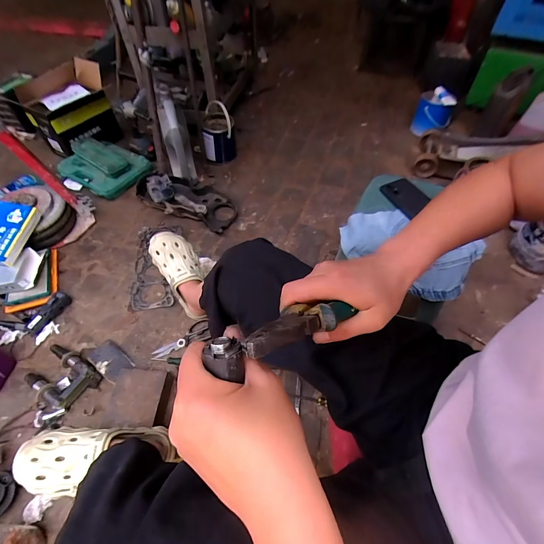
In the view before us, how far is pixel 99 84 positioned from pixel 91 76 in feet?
0.126

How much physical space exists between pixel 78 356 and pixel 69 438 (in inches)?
11.06

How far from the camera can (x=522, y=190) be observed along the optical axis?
1.075 feet

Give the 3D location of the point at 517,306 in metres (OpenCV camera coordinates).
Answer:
(0.730, 0.103, 0.898)

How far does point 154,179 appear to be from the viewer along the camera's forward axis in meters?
1.089

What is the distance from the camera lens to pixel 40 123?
1.157 metres

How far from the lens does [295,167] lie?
1.280m

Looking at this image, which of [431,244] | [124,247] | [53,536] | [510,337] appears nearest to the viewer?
[510,337]

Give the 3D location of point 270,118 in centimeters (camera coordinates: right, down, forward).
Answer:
(-0.7, -77.7, 152.7)

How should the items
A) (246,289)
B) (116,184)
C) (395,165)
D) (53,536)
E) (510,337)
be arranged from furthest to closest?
(395,165)
(116,184)
(53,536)
(246,289)
(510,337)

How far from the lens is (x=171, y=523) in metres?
0.231

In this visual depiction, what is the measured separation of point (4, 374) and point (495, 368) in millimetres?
1009

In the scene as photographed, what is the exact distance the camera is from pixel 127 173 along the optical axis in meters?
1.149

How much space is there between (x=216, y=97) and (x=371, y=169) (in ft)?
2.503

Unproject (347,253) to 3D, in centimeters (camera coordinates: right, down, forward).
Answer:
(16.5, -4.0, 66.0)

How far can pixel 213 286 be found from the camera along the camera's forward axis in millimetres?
482

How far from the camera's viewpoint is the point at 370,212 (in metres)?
0.664

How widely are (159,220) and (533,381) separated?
1.089 m

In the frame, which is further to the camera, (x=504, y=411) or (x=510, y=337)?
(x=510, y=337)

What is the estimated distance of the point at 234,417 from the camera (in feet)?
0.575

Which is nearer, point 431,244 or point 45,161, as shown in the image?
point 431,244

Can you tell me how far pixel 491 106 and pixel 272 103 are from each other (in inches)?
39.97

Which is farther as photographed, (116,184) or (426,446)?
(116,184)
